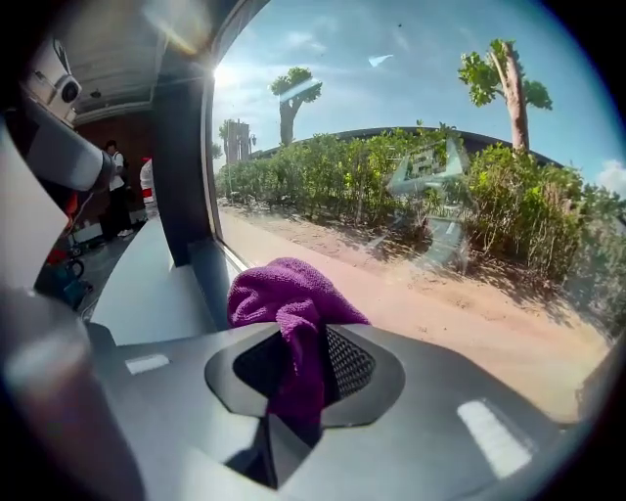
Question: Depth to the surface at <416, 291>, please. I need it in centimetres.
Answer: 43.9 cm

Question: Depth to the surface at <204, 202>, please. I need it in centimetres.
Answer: 31.7 cm

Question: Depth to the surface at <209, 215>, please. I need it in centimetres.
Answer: 33.3 cm

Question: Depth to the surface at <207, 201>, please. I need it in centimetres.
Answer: 31.9 cm

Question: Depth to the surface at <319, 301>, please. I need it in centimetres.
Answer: 9.9 cm

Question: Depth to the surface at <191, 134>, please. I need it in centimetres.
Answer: 23.6 cm

